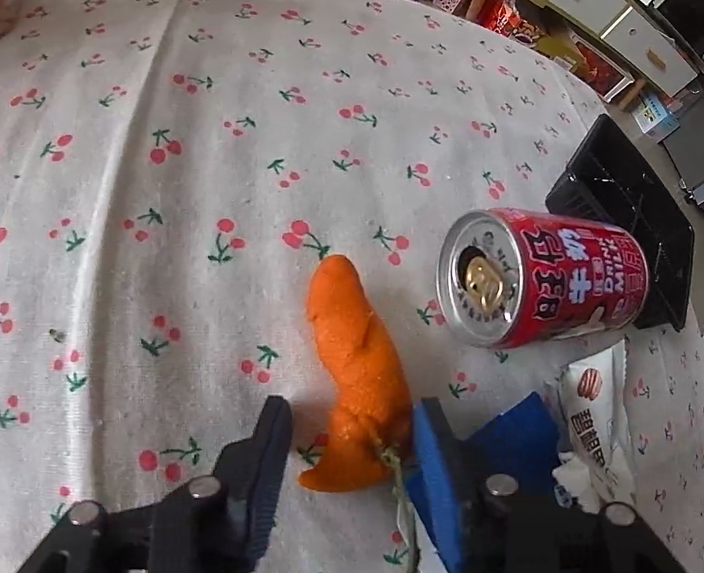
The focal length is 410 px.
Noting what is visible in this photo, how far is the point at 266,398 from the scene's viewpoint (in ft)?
0.39

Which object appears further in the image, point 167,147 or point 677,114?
point 677,114

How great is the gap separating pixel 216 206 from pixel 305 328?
54 mm

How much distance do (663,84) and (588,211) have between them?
151.7cm

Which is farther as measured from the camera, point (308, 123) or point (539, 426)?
point (308, 123)

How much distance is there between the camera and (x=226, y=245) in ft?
0.45

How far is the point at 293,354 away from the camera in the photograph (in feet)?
0.43

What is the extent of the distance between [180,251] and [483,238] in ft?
0.34

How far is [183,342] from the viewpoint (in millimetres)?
118

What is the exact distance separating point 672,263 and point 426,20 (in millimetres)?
243

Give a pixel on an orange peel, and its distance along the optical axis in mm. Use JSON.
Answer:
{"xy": [362, 382], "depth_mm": 114}

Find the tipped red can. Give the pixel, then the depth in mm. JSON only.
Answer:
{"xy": [541, 289], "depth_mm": 119}

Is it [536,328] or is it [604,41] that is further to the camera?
[604,41]

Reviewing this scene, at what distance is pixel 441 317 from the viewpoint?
15.7cm

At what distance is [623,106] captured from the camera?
1.23 metres

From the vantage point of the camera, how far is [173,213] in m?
0.13

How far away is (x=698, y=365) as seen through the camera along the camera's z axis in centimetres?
23.9

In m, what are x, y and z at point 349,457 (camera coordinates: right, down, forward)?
(-0.001, 0.048, 0.108)

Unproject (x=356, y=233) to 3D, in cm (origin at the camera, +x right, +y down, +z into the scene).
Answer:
(0.2, -2.0, 15.7)
